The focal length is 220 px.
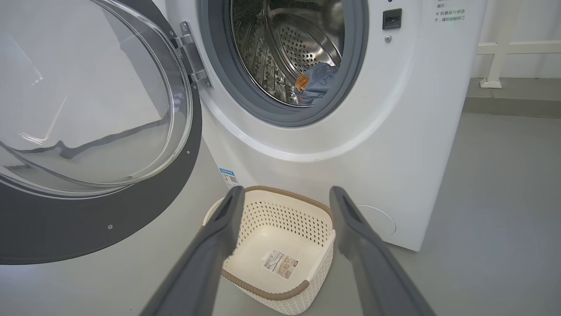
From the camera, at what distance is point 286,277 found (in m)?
0.47

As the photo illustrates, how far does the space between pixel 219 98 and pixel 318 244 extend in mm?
415

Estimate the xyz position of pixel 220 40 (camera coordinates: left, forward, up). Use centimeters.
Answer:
(12.1, 43.6, 23.8)

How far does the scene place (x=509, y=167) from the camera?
22.64 inches

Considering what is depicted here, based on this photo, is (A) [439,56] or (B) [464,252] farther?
(B) [464,252]

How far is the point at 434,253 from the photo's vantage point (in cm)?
43.0

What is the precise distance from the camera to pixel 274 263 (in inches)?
19.84

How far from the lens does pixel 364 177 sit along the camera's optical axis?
0.39m

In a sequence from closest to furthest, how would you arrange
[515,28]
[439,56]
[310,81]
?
[439,56]
[310,81]
[515,28]

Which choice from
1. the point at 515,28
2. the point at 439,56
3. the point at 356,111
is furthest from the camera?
the point at 515,28

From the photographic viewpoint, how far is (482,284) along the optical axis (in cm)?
36.6

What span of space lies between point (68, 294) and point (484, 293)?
0.98m

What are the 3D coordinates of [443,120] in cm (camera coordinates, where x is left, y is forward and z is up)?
(-20.7, 26.7, 4.6)

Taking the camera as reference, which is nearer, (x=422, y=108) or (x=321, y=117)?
(x=422, y=108)

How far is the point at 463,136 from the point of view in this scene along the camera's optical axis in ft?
2.40

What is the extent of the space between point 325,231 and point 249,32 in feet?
1.79

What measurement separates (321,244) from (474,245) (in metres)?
0.31

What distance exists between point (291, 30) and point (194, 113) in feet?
1.21

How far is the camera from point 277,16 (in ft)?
1.96

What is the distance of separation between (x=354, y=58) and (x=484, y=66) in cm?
84.5

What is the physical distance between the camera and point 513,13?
0.64 m

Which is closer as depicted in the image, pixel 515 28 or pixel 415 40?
pixel 415 40

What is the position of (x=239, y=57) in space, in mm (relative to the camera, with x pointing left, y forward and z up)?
(92, 486, 225)
